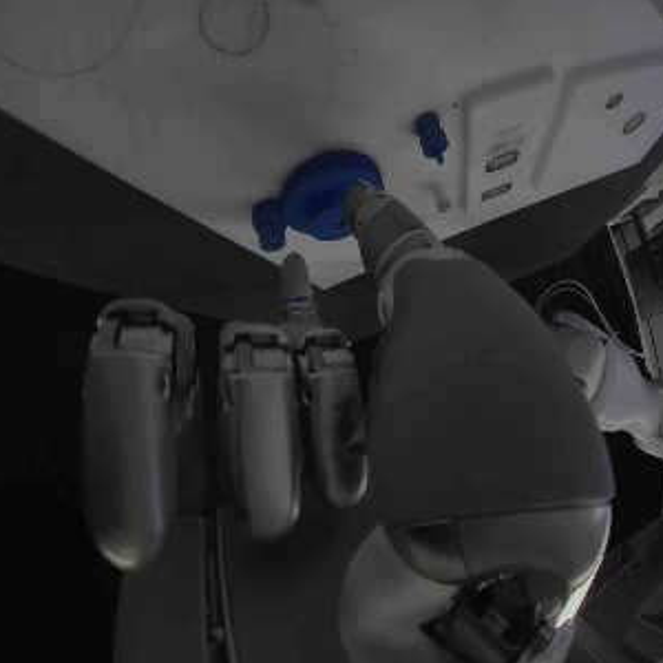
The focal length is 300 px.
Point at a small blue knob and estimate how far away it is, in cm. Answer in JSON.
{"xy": [266, 217], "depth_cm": 16.1}
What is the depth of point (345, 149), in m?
0.15
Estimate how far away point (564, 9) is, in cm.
8.9
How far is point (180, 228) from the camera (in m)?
0.16
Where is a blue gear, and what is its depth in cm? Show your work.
Pixel: (314, 195)
Edge pixels: (301, 230), (356, 153)
Size in the image = sqrt((356 - 301)^2 + (230 - 153)^2) = 95 px
Actual size: about 4.7 cm
Distance = focal length * actual size / size in the image = 300 * 4.7 / 95 = 14.8 cm
